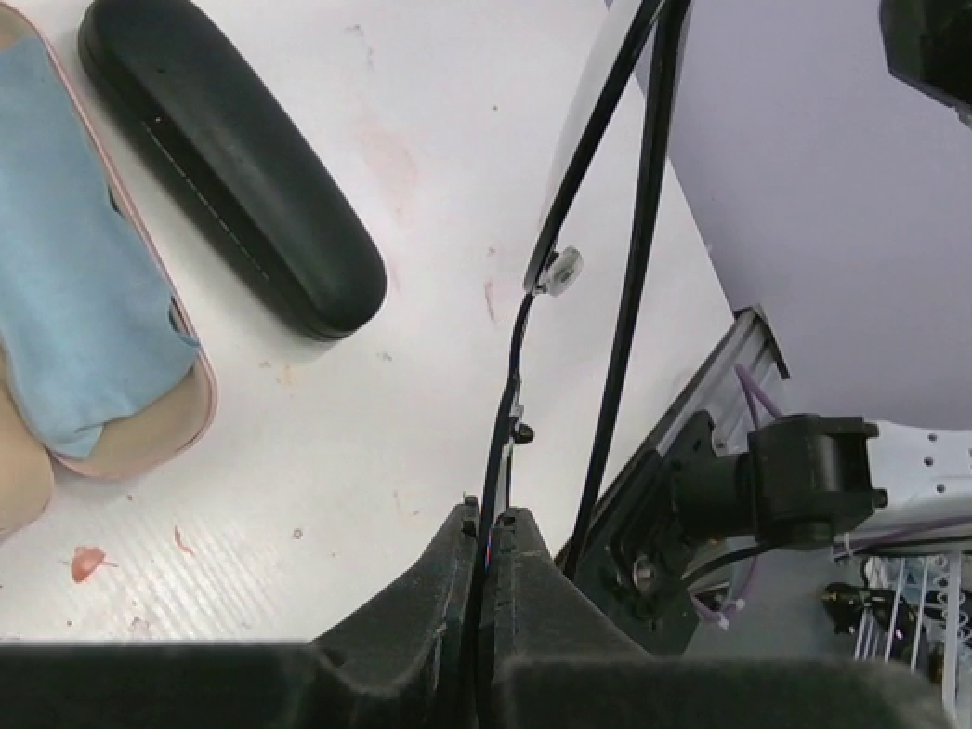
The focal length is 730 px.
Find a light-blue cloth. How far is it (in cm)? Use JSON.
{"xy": [60, 274], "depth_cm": 24.8}
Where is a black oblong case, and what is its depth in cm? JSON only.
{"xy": [179, 88], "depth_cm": 28.0}
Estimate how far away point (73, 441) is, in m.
0.25
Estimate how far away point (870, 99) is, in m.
0.64
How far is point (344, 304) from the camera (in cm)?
32.8
